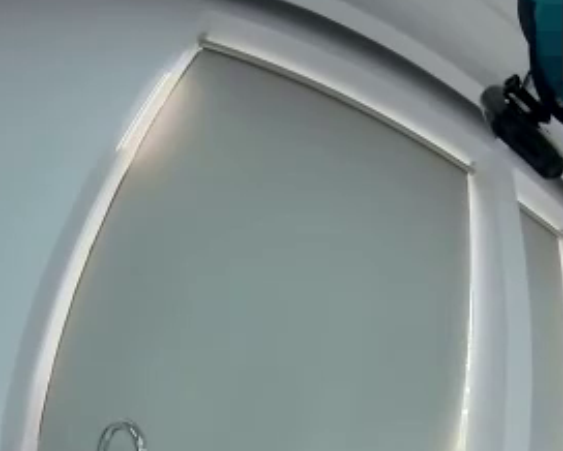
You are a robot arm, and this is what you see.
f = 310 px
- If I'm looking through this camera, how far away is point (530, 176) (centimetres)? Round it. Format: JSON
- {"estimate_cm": 176}
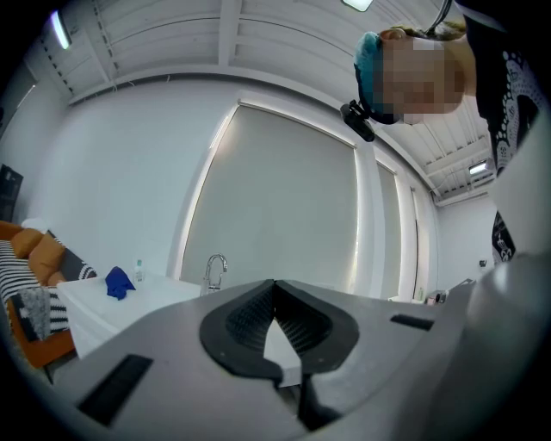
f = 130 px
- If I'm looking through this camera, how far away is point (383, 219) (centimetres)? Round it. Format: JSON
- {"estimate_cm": 121}
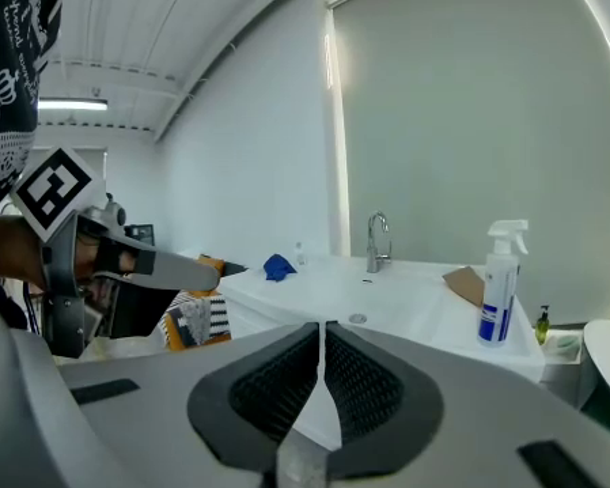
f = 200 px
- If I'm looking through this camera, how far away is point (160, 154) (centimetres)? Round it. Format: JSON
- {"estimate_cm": 334}
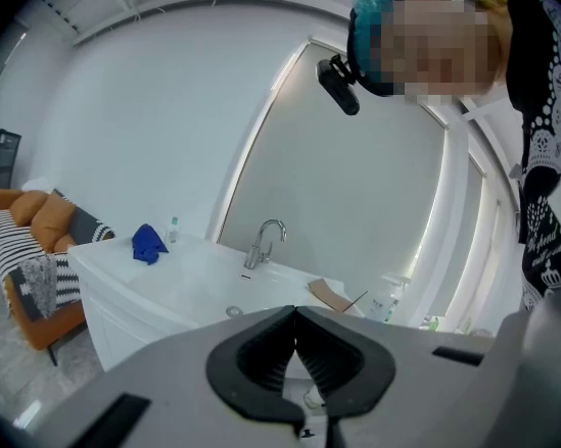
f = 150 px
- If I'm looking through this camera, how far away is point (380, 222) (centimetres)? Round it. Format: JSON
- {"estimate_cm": 100}
